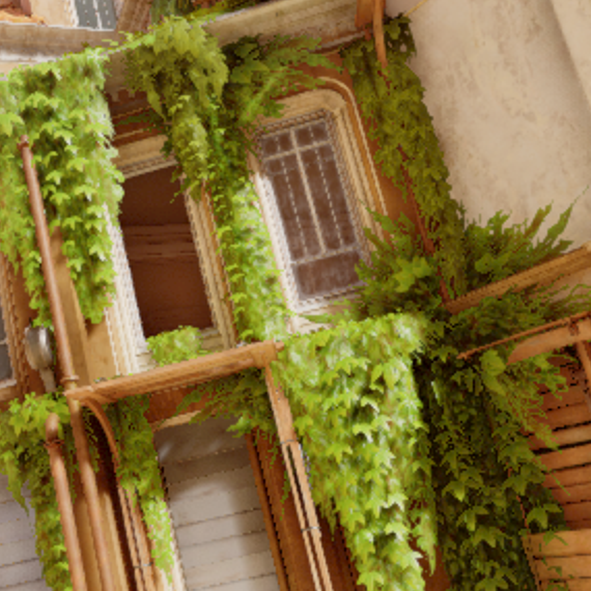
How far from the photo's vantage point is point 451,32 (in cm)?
912

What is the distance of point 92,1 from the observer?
622 inches

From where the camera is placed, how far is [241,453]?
852cm

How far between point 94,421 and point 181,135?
13.4 feet

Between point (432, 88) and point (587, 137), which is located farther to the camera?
point (432, 88)

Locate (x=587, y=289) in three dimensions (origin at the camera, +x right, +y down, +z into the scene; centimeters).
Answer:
(308, -1, 763)

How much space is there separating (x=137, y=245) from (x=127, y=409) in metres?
5.52

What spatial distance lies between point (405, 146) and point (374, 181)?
0.57 m

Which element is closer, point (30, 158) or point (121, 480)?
point (121, 480)

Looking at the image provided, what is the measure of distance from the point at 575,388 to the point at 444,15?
4.91 metres

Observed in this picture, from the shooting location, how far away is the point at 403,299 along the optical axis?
8.68 m

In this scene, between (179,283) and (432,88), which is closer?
(432,88)

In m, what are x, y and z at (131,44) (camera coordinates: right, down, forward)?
(-2.23, -3.29, 9.14)

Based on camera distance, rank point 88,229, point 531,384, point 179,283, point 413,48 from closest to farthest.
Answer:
point 531,384, point 88,229, point 413,48, point 179,283

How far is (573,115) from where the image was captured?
8086mm

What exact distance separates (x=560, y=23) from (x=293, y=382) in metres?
4.91

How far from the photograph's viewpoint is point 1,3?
17.3 metres

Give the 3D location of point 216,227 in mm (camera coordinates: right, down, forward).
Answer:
(-1112, -889, 9155)

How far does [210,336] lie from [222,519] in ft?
8.05

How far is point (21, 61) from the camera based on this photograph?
13.8 metres

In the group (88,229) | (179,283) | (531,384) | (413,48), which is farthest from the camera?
(179,283)

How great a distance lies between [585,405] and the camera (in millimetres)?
7712

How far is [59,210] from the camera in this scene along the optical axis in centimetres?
889
